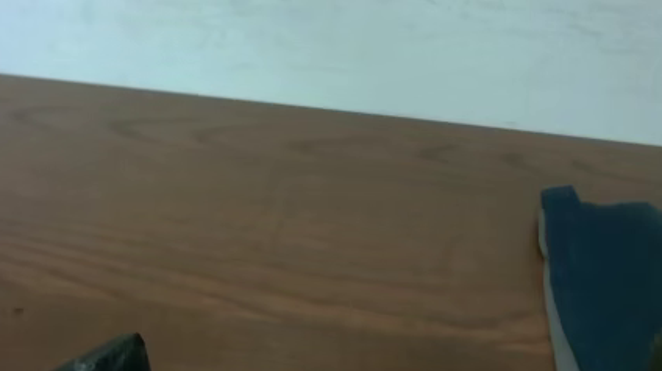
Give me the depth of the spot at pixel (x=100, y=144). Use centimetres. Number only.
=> 52.6
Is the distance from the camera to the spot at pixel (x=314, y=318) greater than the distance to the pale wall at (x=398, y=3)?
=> nope
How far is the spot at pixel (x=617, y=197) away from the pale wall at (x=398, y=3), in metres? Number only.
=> 0.298
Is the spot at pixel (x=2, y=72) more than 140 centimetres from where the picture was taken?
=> nope
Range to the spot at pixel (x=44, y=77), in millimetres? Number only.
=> 670
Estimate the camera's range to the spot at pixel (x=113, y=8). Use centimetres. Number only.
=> 60.5
